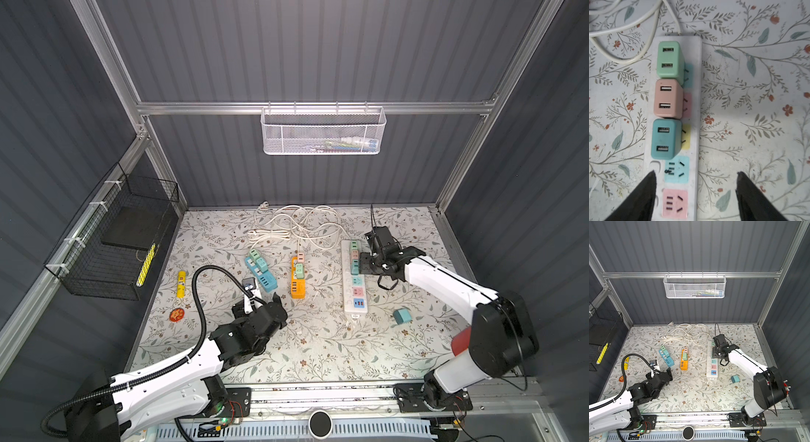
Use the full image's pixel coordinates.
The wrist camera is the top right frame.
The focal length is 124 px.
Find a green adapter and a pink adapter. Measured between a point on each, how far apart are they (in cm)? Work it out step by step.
Green adapter: at (669, 59), depth ≈ 14.0 cm
Pink adapter: at (667, 98), depth ≈ 13.5 cm
Offset in the image plane ≈ 4.2 cm
Depth offset = 14.0 - 13.5 = 0.5 cm
Straight-line distance = sqrt(offset in the image plane^2 + depth offset^2) = sqrt(4.2^2 + 0.5^2) = 4.2 cm
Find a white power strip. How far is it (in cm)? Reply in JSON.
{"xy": [696, 114], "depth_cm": 17.8}
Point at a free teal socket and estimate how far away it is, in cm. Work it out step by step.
Position in the image: (676, 169)
Edge pixels: (664, 169), (689, 169)
Size in the image = 689 - 664 = 25 px
Physical size ≈ 3.4 cm
Distance = focal length * physical size / size in the image = 124 * 3.4 / 25 = 16.9 cm
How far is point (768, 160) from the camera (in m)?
0.194
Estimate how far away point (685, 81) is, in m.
0.183
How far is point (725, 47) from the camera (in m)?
0.218
